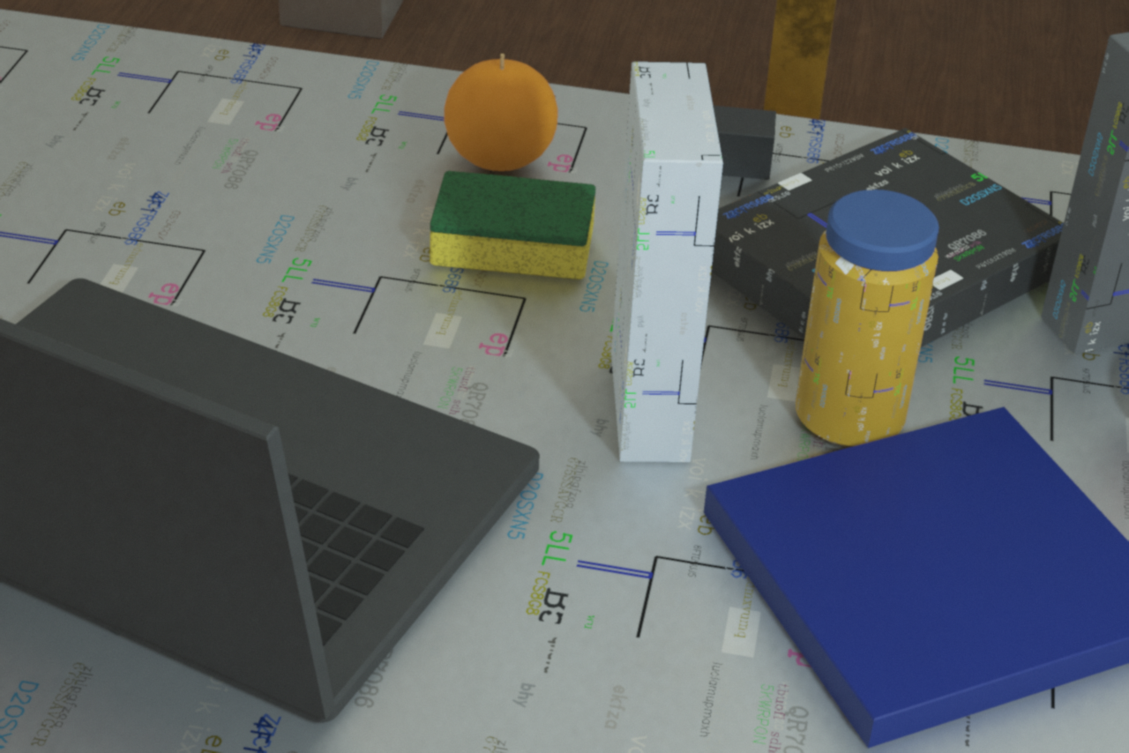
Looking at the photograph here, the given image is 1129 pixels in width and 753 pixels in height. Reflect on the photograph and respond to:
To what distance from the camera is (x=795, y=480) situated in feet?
3.28

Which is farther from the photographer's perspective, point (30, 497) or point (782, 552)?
point (782, 552)

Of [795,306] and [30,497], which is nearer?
[30,497]

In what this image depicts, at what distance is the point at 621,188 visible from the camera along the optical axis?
124.5cm

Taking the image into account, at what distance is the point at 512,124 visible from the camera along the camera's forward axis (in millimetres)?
1210

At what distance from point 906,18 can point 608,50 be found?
1.741 ft

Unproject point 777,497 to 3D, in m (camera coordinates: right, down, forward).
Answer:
(0.109, 0.062, 0.990)

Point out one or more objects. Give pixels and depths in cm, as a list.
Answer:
- block (745, 141): 124.3 cm
- sponge (512, 225): 115.3 cm

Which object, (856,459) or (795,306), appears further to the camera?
(795,306)

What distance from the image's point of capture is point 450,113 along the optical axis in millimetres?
1227

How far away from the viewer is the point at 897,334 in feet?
3.28

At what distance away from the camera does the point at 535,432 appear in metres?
1.05

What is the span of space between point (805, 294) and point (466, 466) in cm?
23.5

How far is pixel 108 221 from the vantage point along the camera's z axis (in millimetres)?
1193

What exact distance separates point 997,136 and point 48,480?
2370mm

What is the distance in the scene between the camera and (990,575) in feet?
3.12

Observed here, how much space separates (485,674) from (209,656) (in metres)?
0.13

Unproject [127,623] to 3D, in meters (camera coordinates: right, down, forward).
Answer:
(-0.206, 0.116, 0.910)
